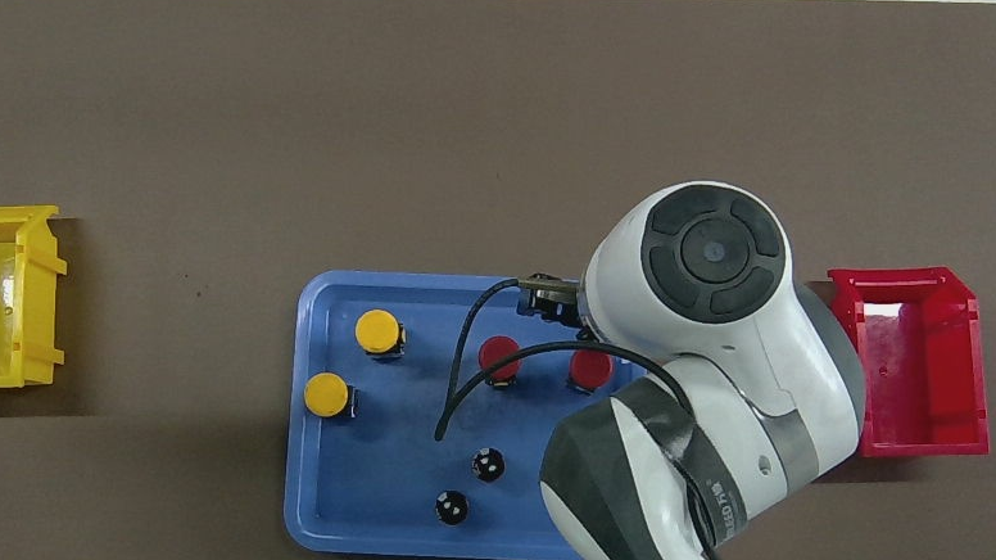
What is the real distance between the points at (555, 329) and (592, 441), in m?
0.405
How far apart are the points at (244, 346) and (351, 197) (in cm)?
18.2
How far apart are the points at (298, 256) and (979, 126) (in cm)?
69.6
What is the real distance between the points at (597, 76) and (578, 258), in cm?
18.8
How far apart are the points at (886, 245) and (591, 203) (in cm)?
29.5
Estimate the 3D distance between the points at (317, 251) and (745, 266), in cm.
54.4
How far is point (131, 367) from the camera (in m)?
0.852
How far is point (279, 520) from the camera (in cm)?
83.9
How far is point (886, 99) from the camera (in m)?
0.887
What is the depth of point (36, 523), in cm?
84.0
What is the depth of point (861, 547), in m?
0.838
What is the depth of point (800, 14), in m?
0.894
